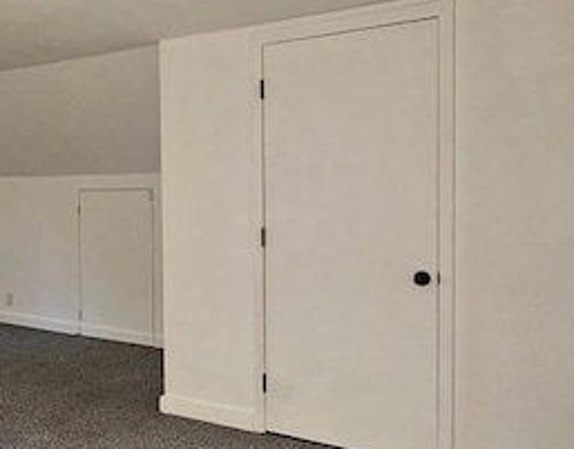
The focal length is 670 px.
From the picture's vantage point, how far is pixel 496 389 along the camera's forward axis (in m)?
3.11

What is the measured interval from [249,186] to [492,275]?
1.16 m

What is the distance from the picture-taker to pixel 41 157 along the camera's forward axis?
17.3 feet

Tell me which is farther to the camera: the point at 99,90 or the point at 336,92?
the point at 99,90

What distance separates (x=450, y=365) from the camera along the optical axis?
3.17 metres

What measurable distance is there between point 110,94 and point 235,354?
6.25 ft

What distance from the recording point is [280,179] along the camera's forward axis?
134 inches

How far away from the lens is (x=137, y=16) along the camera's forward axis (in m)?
3.07

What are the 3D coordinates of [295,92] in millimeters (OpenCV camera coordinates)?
(14, -645, 3341)

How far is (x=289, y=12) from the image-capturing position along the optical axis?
318 cm

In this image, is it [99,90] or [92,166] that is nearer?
[99,90]

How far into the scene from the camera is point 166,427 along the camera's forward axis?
3.45m

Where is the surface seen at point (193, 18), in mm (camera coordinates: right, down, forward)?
(-468, -998, 3192)

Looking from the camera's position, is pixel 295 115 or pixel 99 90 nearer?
pixel 295 115

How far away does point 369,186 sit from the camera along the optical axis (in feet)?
10.7

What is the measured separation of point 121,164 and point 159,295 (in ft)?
3.59

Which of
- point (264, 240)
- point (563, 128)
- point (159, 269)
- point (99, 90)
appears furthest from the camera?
point (159, 269)

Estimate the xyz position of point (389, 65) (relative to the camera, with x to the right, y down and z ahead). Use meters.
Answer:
(0.42, -0.72, 3.18)

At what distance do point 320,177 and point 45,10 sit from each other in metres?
1.52

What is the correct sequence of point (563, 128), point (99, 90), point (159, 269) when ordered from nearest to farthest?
1. point (563, 128)
2. point (99, 90)
3. point (159, 269)

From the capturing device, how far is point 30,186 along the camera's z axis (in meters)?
5.68

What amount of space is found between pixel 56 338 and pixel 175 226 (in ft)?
7.74

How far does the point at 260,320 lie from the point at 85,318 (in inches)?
101
